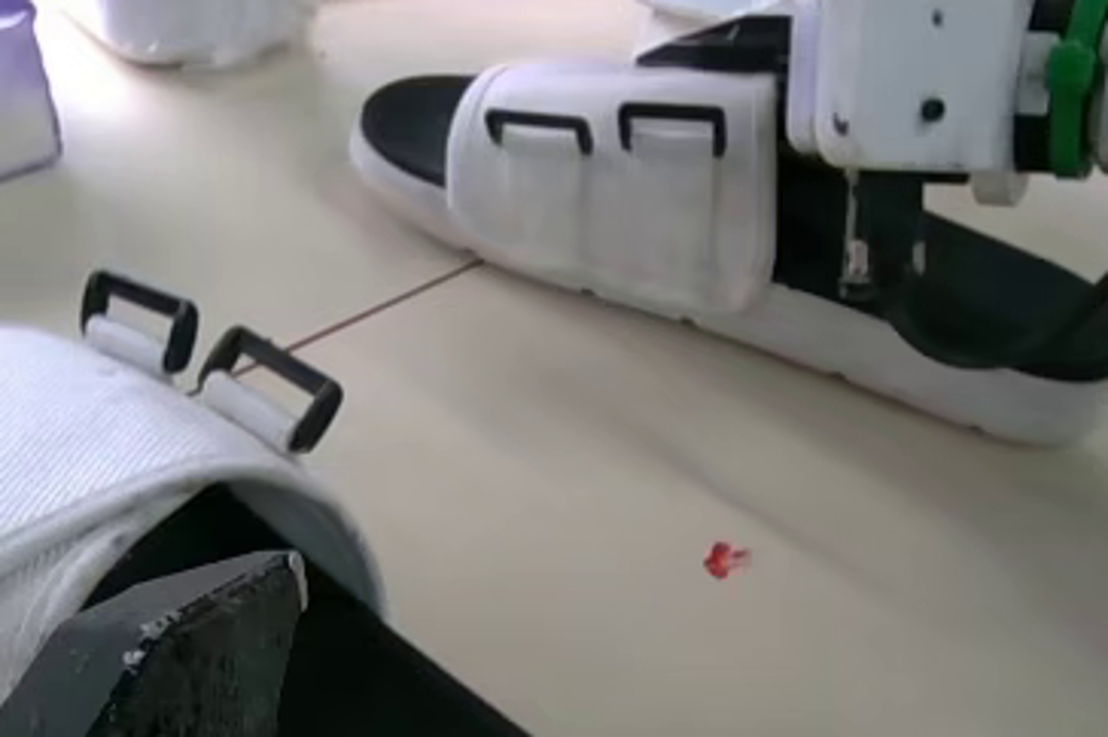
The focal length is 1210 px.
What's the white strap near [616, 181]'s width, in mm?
Around 66mm across.
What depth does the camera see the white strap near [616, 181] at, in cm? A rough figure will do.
It's about 34cm away.
